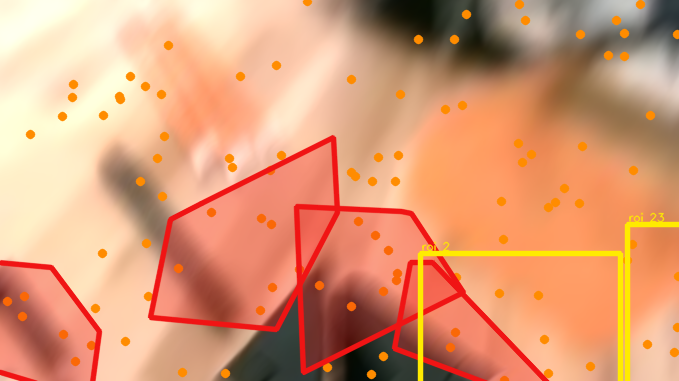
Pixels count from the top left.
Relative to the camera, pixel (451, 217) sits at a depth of 46 cm.
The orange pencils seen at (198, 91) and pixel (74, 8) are 13 cm apart.
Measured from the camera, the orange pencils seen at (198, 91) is 47 cm away.
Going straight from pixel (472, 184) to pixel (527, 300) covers 9 cm.
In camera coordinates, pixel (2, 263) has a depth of 31 cm.
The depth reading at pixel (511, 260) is 44 cm.
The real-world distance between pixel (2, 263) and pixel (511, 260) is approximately 32 cm.
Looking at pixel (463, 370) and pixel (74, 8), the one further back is pixel (74, 8).
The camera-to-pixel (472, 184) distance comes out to 43 cm.
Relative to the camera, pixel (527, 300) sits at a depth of 44 cm.
